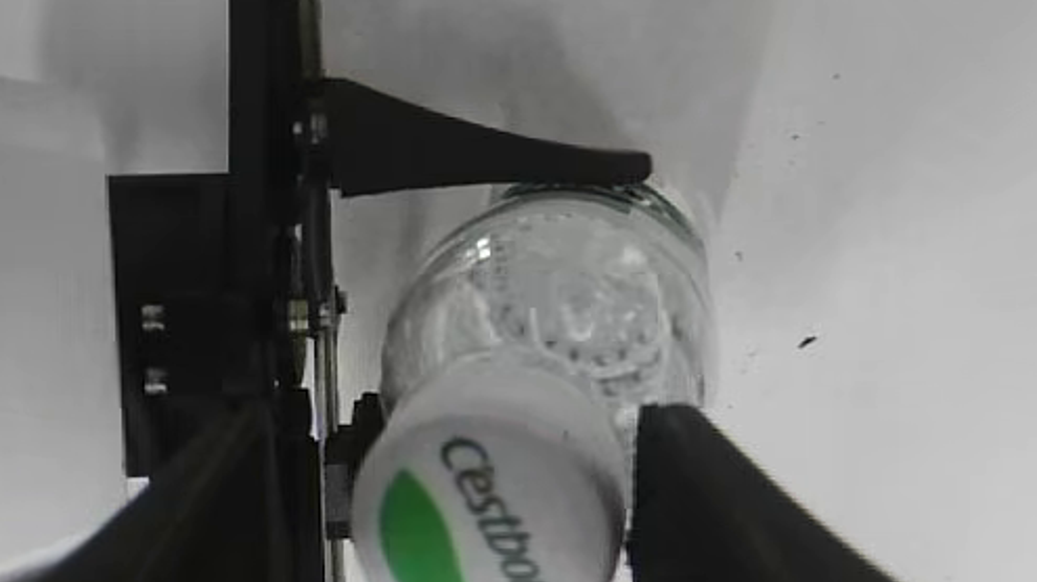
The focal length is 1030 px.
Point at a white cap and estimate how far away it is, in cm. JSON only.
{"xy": [491, 501], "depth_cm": 11.0}
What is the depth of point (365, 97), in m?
0.203
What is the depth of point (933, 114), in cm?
26.0
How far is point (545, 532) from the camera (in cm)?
10.9
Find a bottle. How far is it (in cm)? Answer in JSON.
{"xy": [556, 319], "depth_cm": 16.3}
